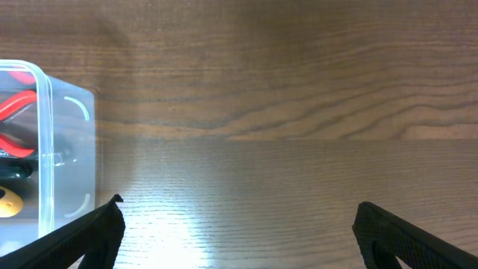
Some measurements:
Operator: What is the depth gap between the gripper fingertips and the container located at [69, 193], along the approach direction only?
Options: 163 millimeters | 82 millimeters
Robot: 163 millimeters
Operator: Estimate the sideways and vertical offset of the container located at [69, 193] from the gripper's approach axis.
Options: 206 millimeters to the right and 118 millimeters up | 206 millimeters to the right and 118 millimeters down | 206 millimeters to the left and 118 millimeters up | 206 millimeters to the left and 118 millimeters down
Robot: 206 millimeters to the left and 118 millimeters down
